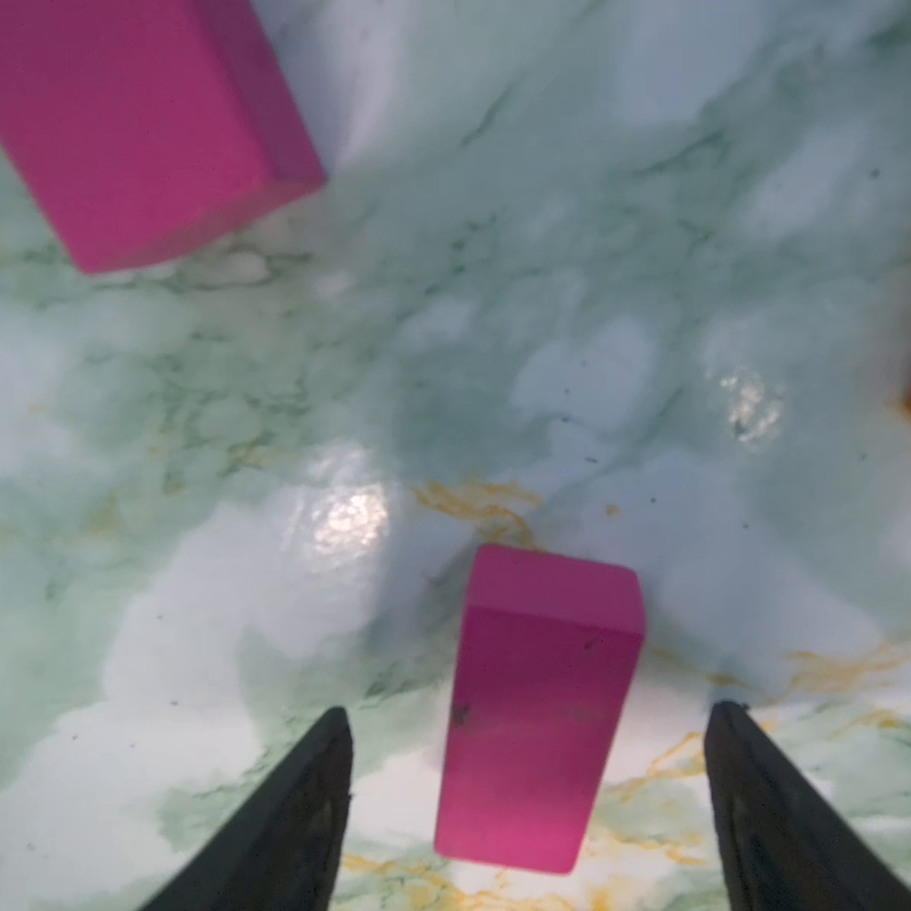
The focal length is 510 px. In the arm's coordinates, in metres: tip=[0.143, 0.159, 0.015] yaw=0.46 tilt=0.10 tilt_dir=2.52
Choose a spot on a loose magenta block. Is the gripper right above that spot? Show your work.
Loose magenta block: at (538, 632)
Spot straight below the gripper: (518, 736)
Offset right in the image ≈ 0.003 m
Offset up in the image ≈ 0.029 m
Image right, in the arm's axes = (cos(yaw), sin(yaw)) = (cos(0.46), sin(0.46)) = (0.896, 0.444)
Image up, in the arm's axes = (-sin(yaw), cos(yaw)) = (-0.444, 0.896)
Move = offset right × image right + offset up × image up = 0.003 × (0.896, 0.444) + 0.029 × (-0.444, 0.896) = (-0.010, 0.027) m
Goal = tip + move = (0.143, 0.159) + (-0.010, 0.027) = (0.133, 0.186) m
Length of the move = √((-0.010)² + 0.027²) = 0.029 m
Lined up (within 0.02 m)? 0.029 ≥ 0.02, so no
